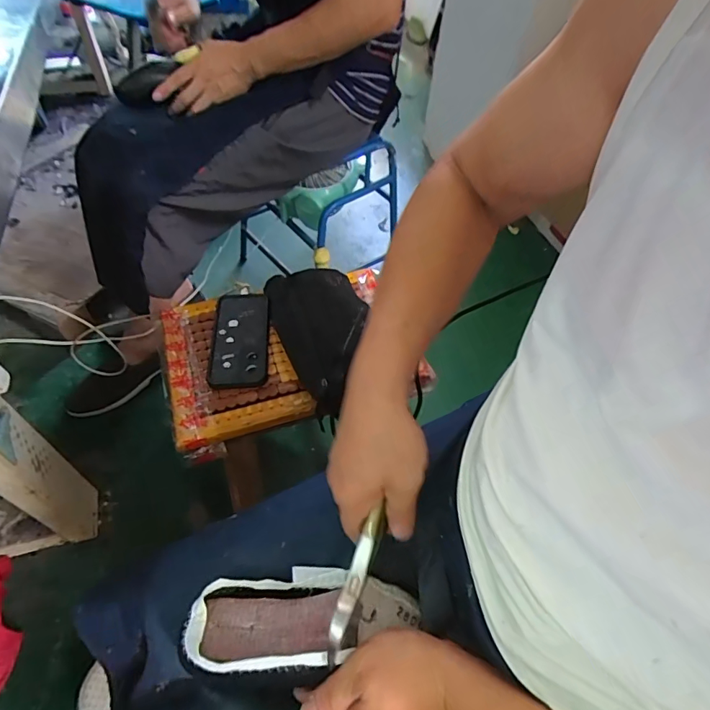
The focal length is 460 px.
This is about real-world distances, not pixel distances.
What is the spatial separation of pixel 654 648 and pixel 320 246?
1.064 m

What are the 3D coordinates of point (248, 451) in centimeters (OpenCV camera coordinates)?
(-17.3, 15.7, 74.2)

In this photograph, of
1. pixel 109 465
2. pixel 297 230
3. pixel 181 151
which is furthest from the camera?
pixel 297 230

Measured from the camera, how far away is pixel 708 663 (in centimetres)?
17.1

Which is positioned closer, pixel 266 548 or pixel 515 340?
pixel 266 548

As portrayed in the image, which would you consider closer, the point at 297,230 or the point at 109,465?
the point at 109,465

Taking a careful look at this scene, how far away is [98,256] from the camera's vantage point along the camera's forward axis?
109.1 centimetres

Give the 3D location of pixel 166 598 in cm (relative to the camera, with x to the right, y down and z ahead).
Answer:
(-16.9, 21.8, 40.8)

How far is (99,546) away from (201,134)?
34.33 inches

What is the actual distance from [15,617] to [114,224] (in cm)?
78.3

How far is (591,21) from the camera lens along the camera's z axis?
0.244 m

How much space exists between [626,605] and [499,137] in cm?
30.5

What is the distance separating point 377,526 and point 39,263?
1379 millimetres

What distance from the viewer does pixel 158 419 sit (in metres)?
1.142

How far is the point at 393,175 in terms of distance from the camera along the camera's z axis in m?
1.186

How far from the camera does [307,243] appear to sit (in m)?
1.354

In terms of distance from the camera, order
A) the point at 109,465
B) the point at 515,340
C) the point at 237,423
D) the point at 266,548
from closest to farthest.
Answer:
1. the point at 266,548
2. the point at 237,423
3. the point at 515,340
4. the point at 109,465

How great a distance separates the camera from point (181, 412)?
0.597m

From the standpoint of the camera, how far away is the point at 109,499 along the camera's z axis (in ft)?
3.234

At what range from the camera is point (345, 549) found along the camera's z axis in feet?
1.351

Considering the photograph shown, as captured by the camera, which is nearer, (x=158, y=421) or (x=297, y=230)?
(x=158, y=421)

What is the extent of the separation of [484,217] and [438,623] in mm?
332

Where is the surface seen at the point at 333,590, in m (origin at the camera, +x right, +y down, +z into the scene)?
(-0.018, 0.203, 0.392)
